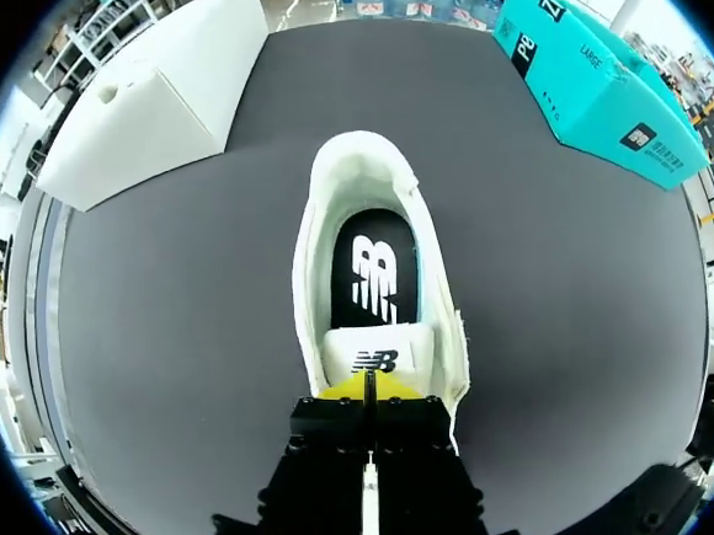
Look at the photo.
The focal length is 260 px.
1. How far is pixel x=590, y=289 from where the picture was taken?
The camera is 193 mm from pixel x=590, y=289.
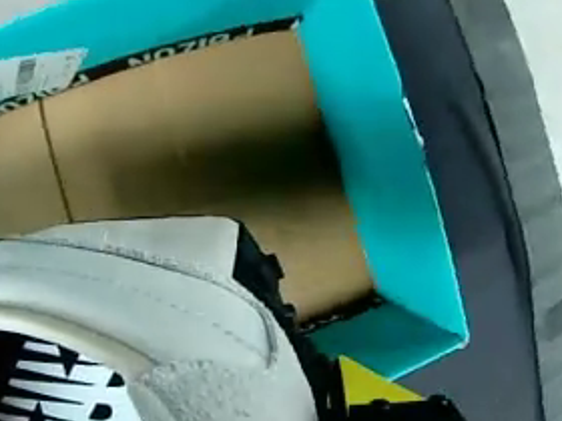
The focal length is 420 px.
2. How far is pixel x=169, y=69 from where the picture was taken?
The camera is 363 mm from pixel x=169, y=69.
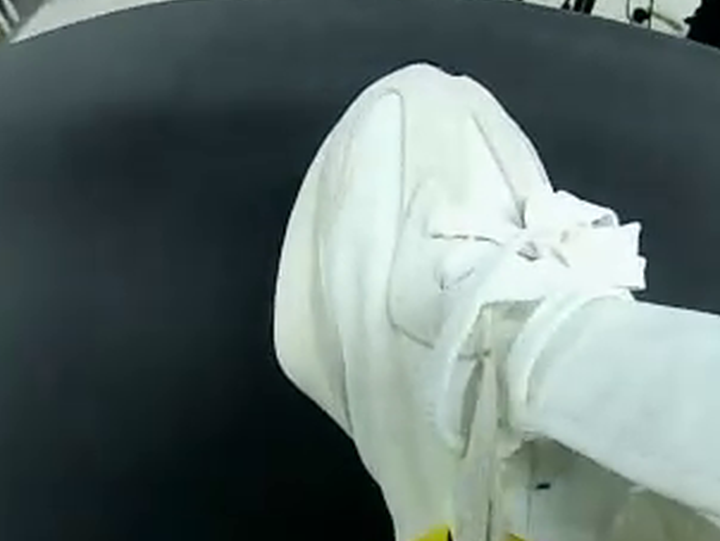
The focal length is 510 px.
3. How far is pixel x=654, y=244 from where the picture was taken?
The camera is 262 mm from pixel x=654, y=244.
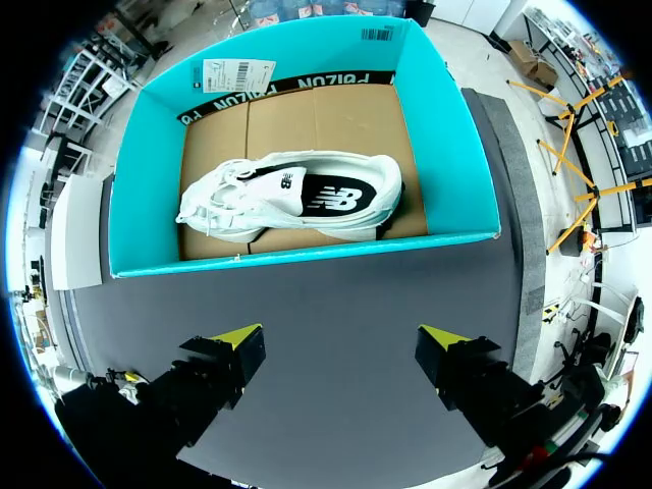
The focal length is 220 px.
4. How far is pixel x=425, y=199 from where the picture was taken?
The camera is 271 mm from pixel x=425, y=199.
